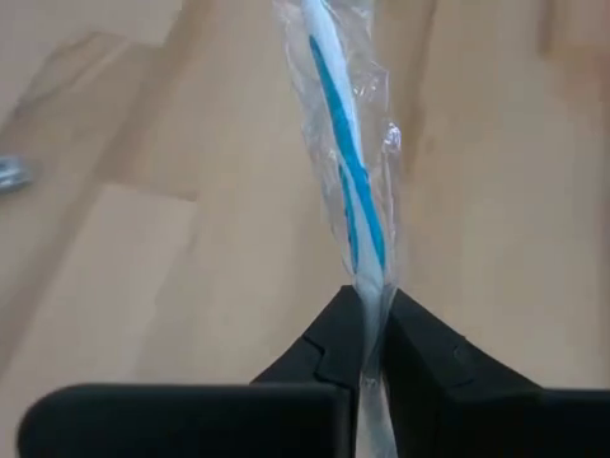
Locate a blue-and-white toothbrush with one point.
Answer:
[347,166]

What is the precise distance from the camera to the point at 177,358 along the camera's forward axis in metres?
0.164

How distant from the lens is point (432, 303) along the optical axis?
18.2 cm

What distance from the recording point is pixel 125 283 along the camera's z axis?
17.3 cm

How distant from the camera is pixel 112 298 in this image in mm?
171

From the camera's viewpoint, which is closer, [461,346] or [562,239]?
[461,346]

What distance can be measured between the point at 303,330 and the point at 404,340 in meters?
0.099

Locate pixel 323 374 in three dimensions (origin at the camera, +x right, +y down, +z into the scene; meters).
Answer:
(0.003, 0.022, 0.061)

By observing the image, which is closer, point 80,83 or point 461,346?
point 461,346

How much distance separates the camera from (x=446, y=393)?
2.31 inches

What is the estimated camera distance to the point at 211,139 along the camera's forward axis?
0.661 feet

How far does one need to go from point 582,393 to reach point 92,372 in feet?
0.549

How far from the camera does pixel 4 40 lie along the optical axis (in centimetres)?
21.1

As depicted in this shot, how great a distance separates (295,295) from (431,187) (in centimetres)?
8.7

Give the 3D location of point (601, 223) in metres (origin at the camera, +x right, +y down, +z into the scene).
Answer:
(0.157, -0.003, 0.205)

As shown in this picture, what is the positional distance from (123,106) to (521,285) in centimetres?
20.8

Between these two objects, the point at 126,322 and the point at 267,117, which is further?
the point at 267,117

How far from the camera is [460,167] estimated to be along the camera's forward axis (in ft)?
0.688
